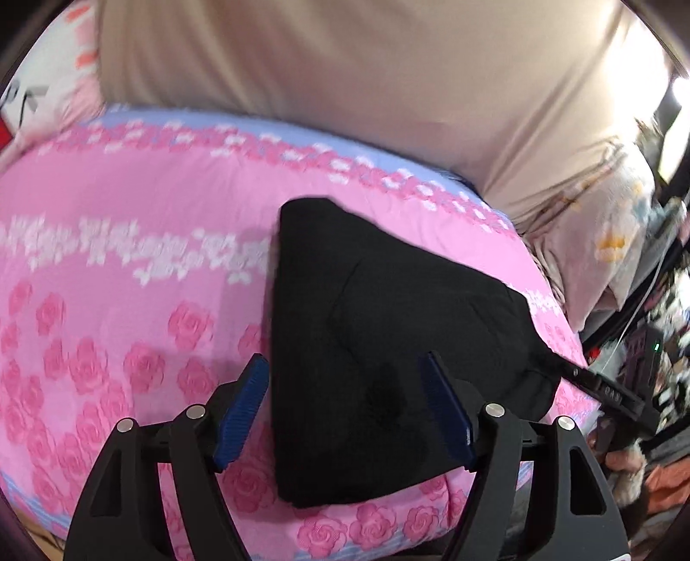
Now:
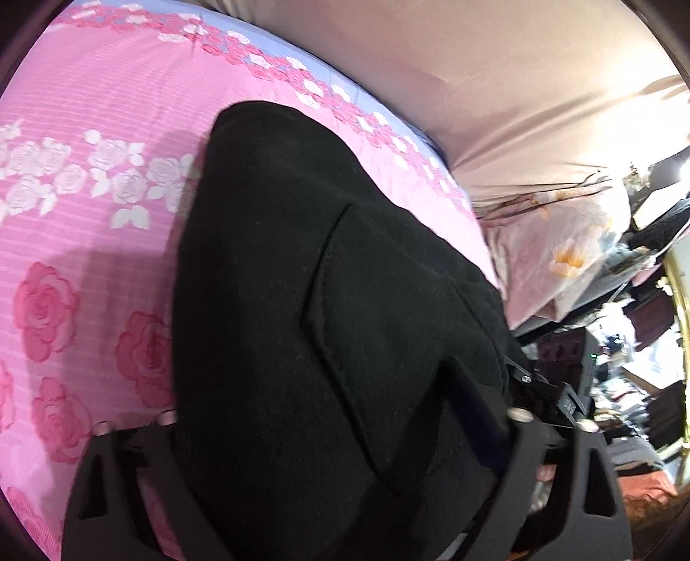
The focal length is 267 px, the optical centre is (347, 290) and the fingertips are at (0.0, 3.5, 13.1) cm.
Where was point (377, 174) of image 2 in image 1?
[406, 223]
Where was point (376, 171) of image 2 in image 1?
[405, 221]
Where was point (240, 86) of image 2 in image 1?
[285, 183]
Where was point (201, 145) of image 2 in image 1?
[272, 232]
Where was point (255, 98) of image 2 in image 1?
[298, 192]
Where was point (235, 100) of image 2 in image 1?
[285, 198]
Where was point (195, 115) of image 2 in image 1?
[261, 212]
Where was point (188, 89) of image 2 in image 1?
[250, 194]
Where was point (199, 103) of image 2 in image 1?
[261, 203]
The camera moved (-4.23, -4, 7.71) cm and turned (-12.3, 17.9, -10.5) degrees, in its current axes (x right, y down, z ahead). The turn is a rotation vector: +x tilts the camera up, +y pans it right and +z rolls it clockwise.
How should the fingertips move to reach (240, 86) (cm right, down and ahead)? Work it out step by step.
In image 1: (285, 183)
Lens distortion: too large to triangulate
Estimated depth ≈ 18.8 cm
Right of the camera ≈ -10.5 cm
Down from the camera ≈ -20.1 cm
From the fingertips = (right, down, depth) - fingertips = (-10.5, -20.1, 18.8) - (0.0, 3.5, 13.1) = (-10.5, -23.6, 5.7) cm
Would closing now pinch that exact spot? no
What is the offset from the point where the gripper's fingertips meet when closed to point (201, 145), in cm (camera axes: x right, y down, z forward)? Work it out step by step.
In image 1: (272, 232)
Lens distortion: too large to triangulate
Estimated depth ≈ 13.8 cm
Right of the camera ≈ -9.7 cm
Down from the camera ≈ -9.7 cm
From the fingertips = (right, down, depth) - fingertips = (-9.7, -9.7, 13.8) - (0.0, 3.5, 13.1) = (-9.7, -13.2, 0.7) cm
Would closing now pinch that exact spot? no
